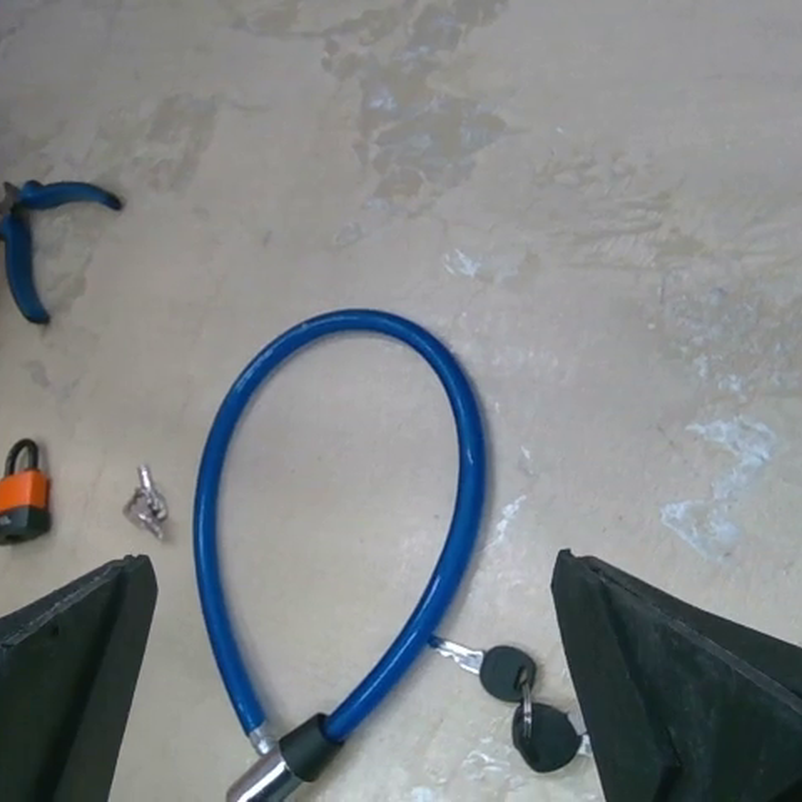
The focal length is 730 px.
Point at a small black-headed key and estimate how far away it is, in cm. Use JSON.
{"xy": [545, 739], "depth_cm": 28.6}
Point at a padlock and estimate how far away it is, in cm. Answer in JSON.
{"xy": [19, 522], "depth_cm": 47.3}
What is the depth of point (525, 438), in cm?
33.7
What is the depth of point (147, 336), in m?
0.489
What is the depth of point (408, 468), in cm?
36.4
